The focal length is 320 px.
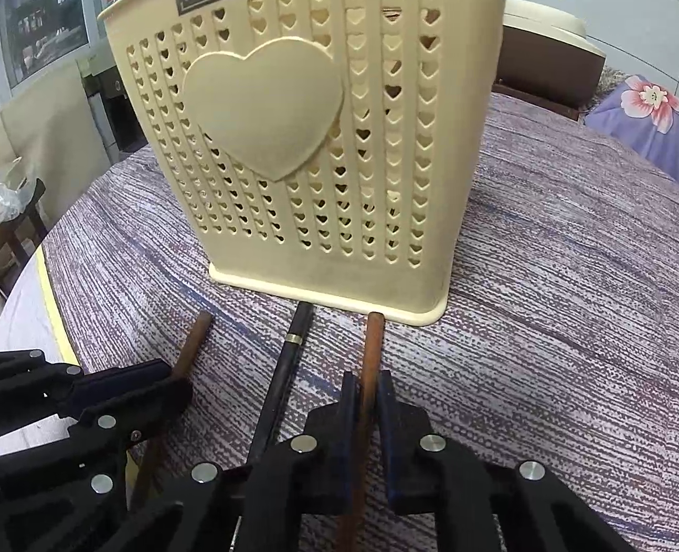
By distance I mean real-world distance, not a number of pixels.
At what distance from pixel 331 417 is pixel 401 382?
45 mm

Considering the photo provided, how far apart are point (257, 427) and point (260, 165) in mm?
97

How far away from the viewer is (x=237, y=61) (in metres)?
0.08

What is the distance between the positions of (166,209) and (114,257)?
0.06 meters

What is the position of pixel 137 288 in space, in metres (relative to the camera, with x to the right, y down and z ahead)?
(-0.132, 0.005, 0.180)

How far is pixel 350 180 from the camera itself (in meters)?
0.10

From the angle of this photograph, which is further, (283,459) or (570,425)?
(570,425)

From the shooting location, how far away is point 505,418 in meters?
0.11

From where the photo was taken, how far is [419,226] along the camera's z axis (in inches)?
4.17

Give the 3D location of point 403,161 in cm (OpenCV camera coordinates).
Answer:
(1.8, -3.4, 8.9)

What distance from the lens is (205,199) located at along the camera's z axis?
0.13m

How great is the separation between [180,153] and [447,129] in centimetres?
10.1

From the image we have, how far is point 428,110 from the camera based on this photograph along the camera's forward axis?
74 mm

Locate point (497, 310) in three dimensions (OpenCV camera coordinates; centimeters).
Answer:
(7.7, 1.6, 14.4)

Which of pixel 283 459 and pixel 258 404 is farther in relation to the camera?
pixel 258 404

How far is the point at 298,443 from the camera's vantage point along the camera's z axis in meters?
0.08

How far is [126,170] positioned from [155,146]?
0.28 metres

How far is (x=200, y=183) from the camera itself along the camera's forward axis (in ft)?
0.41

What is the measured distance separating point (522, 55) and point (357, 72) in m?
0.56

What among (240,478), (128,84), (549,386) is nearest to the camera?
(240,478)

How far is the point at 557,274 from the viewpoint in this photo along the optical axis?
0.509 ft

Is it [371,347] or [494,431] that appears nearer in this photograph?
[494,431]

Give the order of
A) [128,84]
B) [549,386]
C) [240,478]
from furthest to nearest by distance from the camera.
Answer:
[549,386], [128,84], [240,478]
